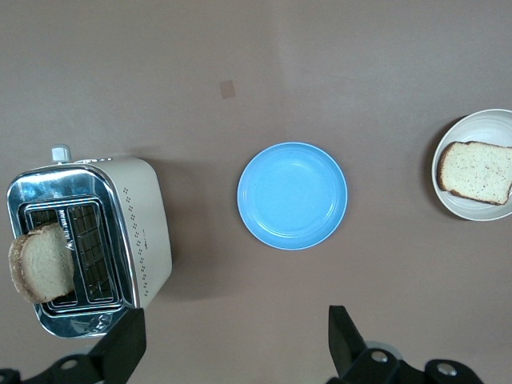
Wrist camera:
Would turning the camera to the left make the toaster at x=106, y=203 drift toward the edge of the frame?
A) yes B) no
B
If the wrist turned the camera away from the slice at x=40, y=256, would it be turning left or right?
A) right B) left
A
